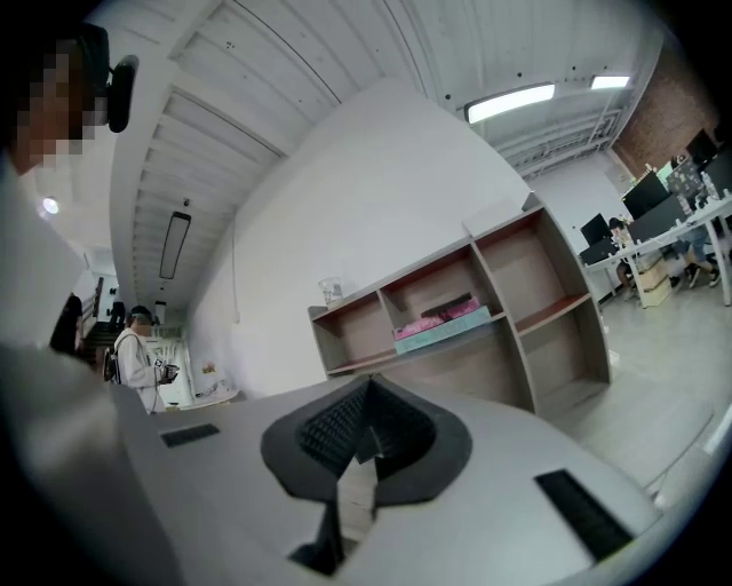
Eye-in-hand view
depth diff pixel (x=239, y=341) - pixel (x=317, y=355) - 0.41 meters.
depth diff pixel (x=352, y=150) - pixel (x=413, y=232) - 0.20 meters.
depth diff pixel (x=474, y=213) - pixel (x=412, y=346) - 0.10 meters.
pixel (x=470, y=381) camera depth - 0.50 meters.
